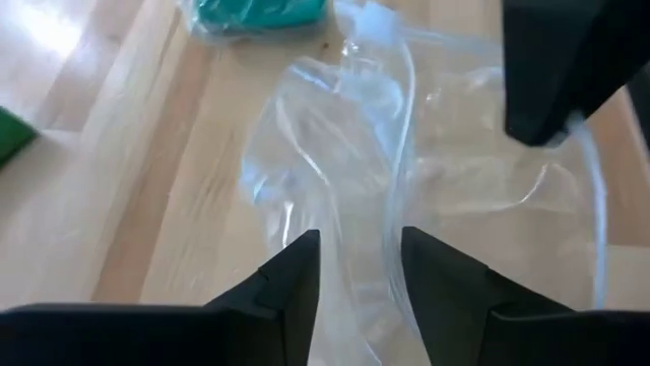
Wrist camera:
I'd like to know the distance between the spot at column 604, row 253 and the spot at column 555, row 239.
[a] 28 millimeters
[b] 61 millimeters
[a] 28 millimeters
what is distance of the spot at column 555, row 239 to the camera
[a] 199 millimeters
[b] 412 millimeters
[a] 199 millimeters
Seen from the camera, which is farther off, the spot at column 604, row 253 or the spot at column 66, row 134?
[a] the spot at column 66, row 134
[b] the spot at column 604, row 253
[a] the spot at column 66, row 134
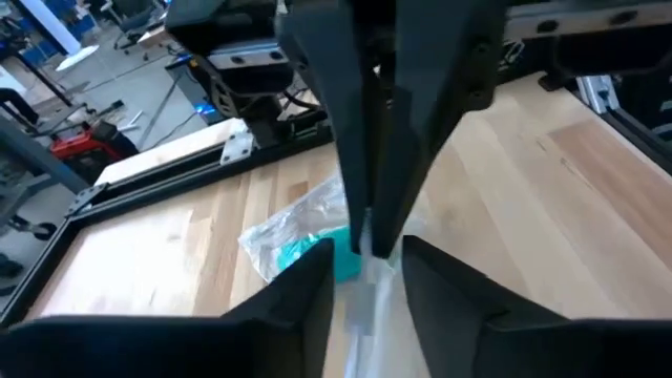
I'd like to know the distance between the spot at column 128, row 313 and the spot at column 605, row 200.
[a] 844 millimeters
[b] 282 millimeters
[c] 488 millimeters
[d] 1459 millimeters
[c] 488 millimeters
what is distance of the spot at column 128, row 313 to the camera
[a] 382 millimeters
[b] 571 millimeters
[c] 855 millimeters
[a] 382 millimeters
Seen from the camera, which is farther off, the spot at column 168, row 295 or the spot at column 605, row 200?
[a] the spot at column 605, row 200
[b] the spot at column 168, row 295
[b] the spot at column 168, row 295
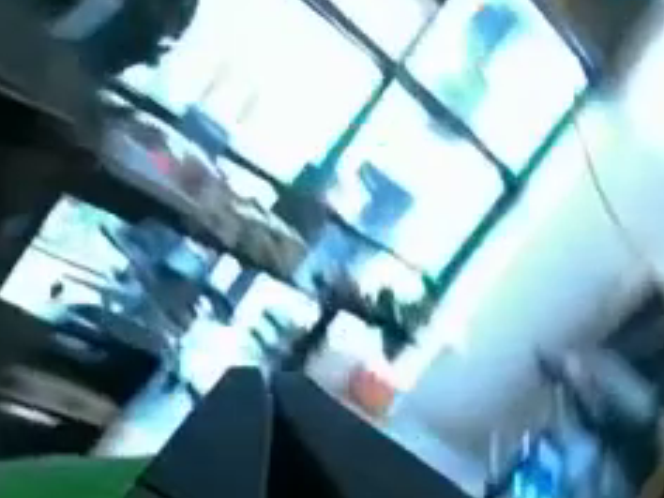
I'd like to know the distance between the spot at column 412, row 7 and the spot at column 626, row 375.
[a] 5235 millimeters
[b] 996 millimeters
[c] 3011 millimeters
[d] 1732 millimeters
[d] 1732 millimeters
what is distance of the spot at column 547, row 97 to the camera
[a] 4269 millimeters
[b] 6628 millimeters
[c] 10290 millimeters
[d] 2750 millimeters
[a] 4269 millimeters
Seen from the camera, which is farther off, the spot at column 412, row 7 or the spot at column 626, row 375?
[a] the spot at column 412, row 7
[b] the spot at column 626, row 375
[a] the spot at column 412, row 7
